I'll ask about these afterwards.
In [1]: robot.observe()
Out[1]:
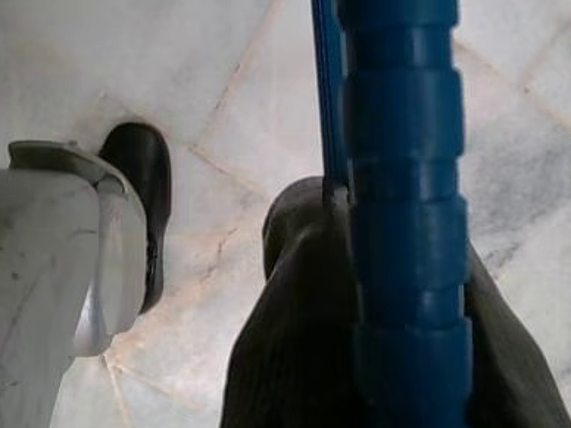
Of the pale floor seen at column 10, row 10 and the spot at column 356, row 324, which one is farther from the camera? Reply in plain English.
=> Given the spot at column 356, row 324 and the pale floor seen at column 10, row 10, the farther one from the lens is the pale floor seen at column 10, row 10.
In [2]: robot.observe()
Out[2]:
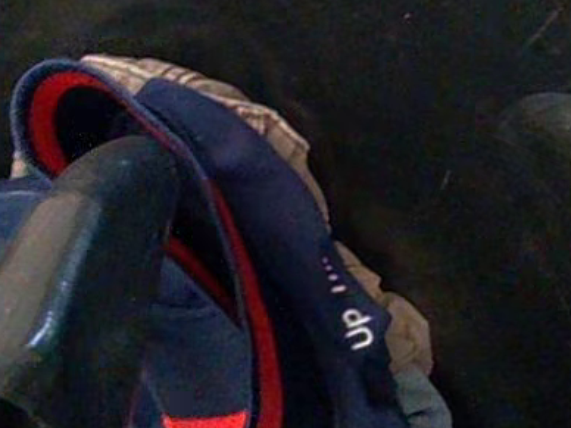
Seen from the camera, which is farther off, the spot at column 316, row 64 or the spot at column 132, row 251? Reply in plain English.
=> For the spot at column 316, row 64 versus the spot at column 132, row 251, the deeper object is the spot at column 316, row 64.
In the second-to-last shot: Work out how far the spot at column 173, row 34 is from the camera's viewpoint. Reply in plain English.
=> The range from the camera to the spot at column 173, row 34 is 0.588 m.
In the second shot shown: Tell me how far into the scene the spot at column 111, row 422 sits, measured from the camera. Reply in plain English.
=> Measured from the camera, the spot at column 111, row 422 is 0.066 m away.
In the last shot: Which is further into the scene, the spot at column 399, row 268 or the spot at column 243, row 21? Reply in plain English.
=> Ranking the spot at column 399, row 268 and the spot at column 243, row 21 by depth, the farther comes out as the spot at column 399, row 268.
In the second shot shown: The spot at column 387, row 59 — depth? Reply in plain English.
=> The spot at column 387, row 59 appears at a camera distance of 0.139 m.
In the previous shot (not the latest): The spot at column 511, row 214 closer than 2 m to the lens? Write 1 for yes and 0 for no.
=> 1
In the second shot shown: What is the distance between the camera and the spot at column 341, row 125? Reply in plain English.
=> The spot at column 341, row 125 is at a depth of 0.177 m.
